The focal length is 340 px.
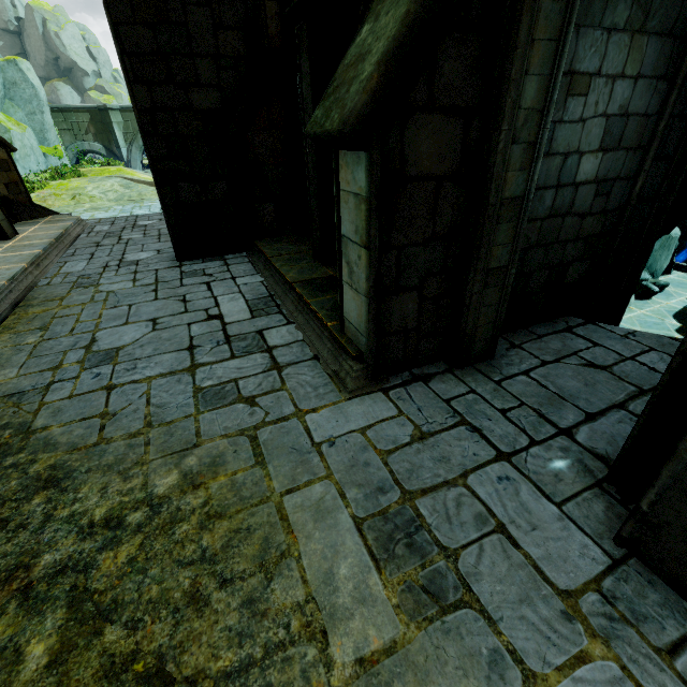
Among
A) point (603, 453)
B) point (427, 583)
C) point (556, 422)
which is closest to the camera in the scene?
point (427, 583)

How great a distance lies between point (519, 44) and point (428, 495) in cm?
344

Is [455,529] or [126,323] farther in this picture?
[126,323]

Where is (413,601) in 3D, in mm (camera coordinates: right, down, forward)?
(422, 1550, 2062)

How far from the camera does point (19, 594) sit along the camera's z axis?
216cm

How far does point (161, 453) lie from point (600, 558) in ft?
11.3

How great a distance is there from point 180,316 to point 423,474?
4.47 m

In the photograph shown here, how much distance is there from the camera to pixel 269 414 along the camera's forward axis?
3.48 meters

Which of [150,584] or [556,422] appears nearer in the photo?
[150,584]

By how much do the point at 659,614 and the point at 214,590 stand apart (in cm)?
263

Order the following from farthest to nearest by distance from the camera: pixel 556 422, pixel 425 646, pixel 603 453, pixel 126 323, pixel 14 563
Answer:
pixel 126 323 → pixel 556 422 → pixel 603 453 → pixel 14 563 → pixel 425 646

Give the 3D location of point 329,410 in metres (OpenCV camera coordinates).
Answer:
(-0.15, 0.69, 3.51)

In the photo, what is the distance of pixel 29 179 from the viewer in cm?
1662

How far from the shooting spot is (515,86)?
2.65m

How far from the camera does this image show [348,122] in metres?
2.47

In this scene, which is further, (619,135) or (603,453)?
(619,135)

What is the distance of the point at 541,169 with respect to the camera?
11.9 feet

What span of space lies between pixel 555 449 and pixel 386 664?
2.16m

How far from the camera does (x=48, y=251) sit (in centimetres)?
834

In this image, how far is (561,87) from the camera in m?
3.27

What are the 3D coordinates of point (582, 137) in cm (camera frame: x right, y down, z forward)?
(254, -218, 365)

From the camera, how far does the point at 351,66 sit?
9.17ft

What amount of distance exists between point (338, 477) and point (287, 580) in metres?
0.83
